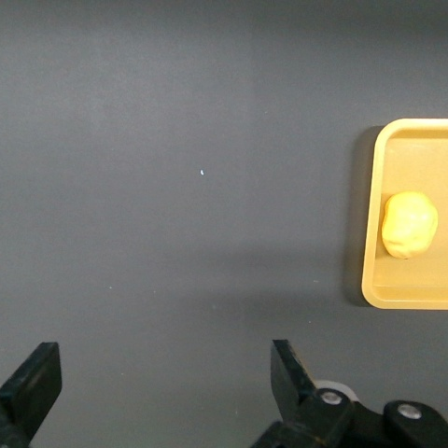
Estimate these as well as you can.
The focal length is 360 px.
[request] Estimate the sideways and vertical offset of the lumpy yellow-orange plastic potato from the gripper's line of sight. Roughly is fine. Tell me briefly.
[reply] I'd say 0.30 m to the right and 0.04 m up.
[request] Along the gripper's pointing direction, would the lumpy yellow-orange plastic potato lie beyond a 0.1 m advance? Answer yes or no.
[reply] Yes
